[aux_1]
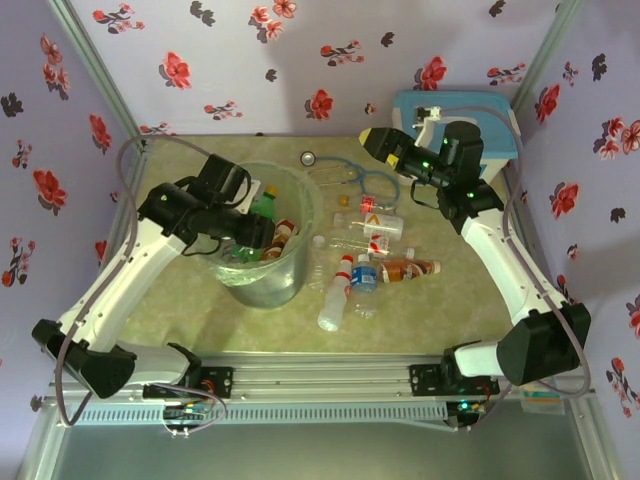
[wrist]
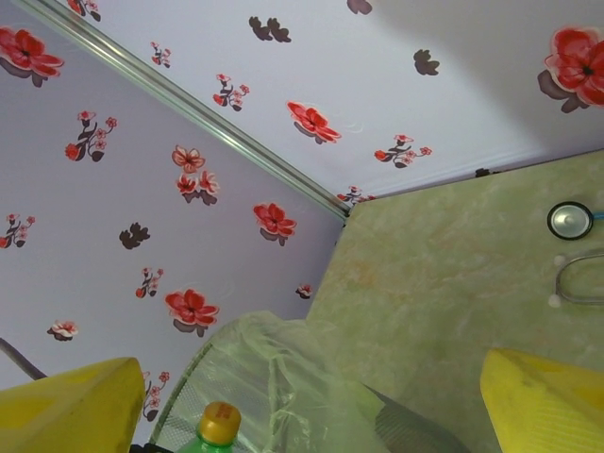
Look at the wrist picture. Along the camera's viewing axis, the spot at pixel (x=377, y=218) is 79.3cm out.
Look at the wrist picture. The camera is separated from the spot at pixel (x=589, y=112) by 44.0cm.
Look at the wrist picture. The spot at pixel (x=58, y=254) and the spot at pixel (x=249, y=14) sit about 53.8cm from each other.
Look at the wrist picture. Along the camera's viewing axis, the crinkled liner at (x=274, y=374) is 26.0cm out.
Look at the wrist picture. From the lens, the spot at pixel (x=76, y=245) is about 68.9cm away.
